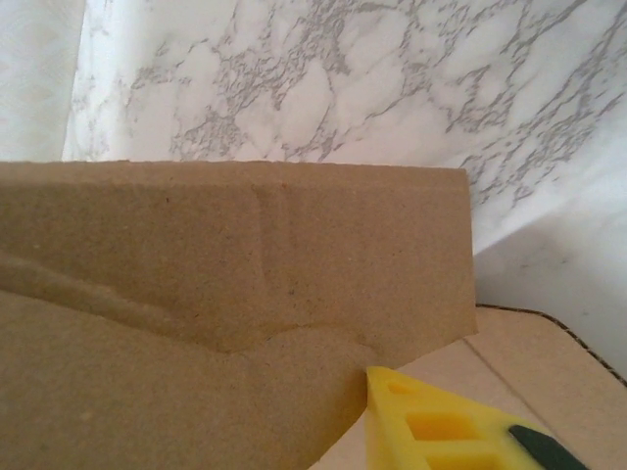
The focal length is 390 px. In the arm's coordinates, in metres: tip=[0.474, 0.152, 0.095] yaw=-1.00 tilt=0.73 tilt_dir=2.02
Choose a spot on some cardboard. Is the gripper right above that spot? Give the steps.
Cardboard: pixel (225, 298)
Spot straight below the gripper: (360, 352)
Error right in the image ≈ -0.010 m
Error up in the image ≈ 0.027 m
Image right, in the arm's axes = (cos(yaw), sin(yaw)) = (cos(-1.00), sin(-1.00)) = (0.540, -0.841)
Image up, in the arm's axes = (-sin(yaw), cos(yaw)) = (0.841, 0.540)
Move = error right × image right + error up × image up = -0.010 × (0.540, -0.841) + 0.027 × (0.841, 0.540) = (0.017, 0.023) m
Target = tip + move = (0.474, 0.152) + (0.017, 0.023) = (0.491, 0.175) m
Distance to move = √(0.017² + 0.023²) = 0.029 m
Lined up (within 0.02 m)? 0.029 ≥ 0.02, so no
